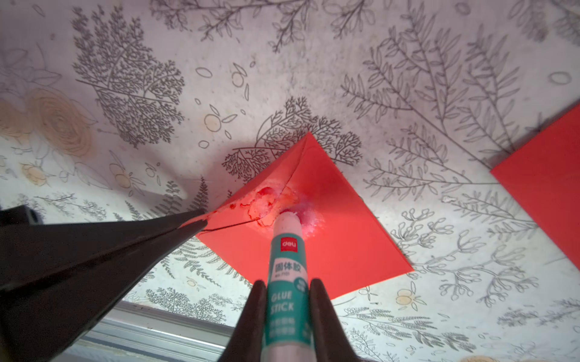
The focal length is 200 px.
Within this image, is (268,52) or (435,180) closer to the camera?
(268,52)

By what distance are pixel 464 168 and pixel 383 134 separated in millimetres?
48

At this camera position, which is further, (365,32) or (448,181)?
(448,181)

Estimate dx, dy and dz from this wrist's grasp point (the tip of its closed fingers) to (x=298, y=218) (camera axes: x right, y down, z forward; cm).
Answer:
(0.6, -2.7, 2.7)

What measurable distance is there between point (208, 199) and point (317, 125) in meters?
0.083

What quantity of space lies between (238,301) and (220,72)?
0.187 m

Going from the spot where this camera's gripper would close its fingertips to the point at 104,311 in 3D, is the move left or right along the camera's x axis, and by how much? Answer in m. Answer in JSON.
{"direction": "left", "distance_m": 0.074}

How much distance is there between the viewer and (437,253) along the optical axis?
13.5cm

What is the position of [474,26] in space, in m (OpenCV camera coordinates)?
(0.075, -0.056, 0.080)

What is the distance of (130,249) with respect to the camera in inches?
3.58

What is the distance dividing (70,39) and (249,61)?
80mm

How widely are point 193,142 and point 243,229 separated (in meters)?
0.060

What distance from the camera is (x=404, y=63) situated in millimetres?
88

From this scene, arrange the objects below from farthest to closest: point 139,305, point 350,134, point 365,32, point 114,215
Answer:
point 139,305, point 114,215, point 350,134, point 365,32

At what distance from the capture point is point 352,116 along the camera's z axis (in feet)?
0.332

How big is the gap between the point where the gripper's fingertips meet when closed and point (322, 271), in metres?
0.061

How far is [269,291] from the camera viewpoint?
81 millimetres

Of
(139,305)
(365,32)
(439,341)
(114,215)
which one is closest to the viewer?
(365,32)

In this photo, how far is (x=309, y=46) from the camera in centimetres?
8.7

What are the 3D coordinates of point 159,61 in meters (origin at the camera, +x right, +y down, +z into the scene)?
(-0.058, -0.049, 0.093)

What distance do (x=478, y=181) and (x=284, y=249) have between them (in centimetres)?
11.1

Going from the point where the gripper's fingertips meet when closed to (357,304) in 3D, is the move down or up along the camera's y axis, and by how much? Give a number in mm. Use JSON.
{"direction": "down", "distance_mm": 45}

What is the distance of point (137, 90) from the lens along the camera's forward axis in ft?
0.328

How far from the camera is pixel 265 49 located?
0.089 meters

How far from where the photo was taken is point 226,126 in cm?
10.8

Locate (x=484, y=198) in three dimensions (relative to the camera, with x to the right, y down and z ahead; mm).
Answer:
(111, 11, 114)

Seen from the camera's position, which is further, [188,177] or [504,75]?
[188,177]
